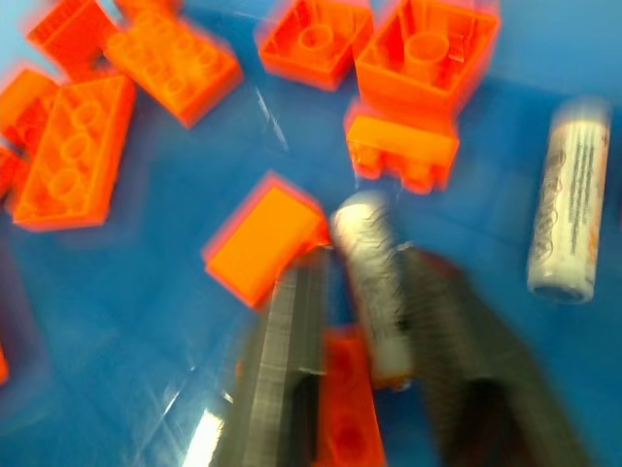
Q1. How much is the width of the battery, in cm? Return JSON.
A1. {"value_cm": 1.3}

